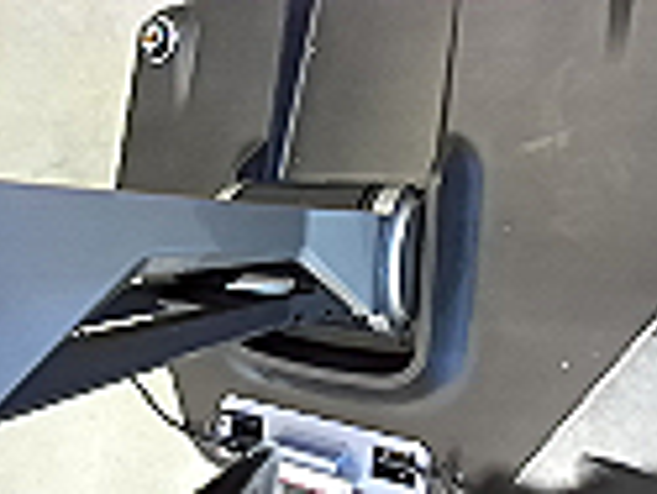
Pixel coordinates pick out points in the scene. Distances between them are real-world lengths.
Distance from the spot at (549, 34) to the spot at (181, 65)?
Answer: 0.412 m
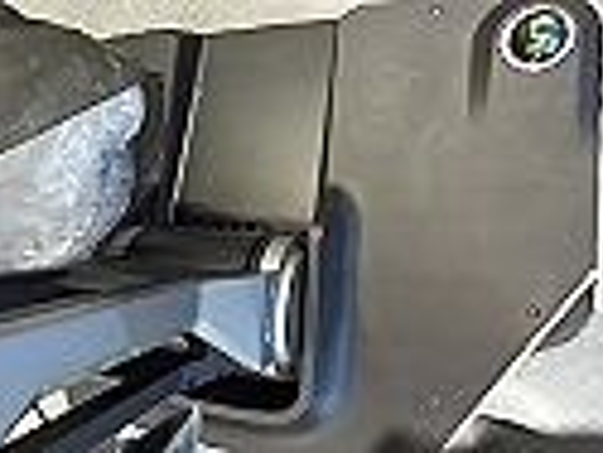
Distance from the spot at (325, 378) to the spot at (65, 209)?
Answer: 0.253 m
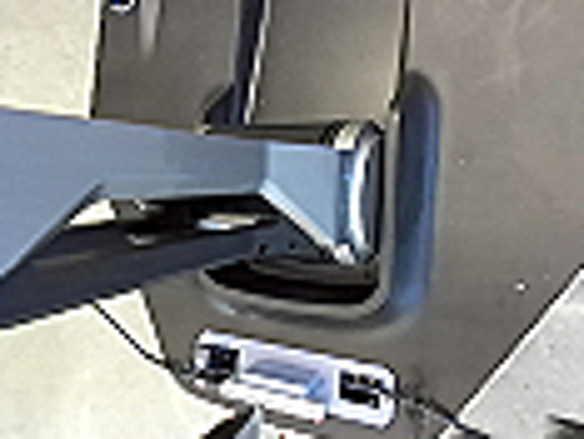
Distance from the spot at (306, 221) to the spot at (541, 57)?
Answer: 0.236 m
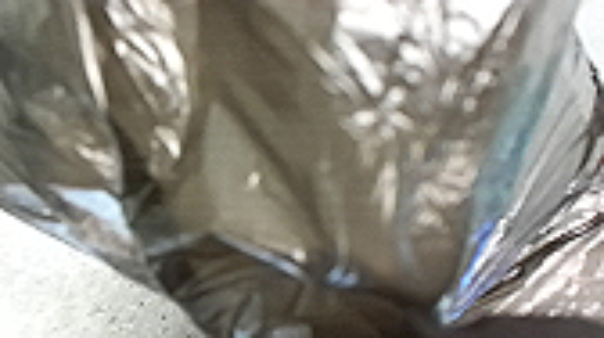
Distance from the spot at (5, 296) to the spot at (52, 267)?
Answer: 0.044 m
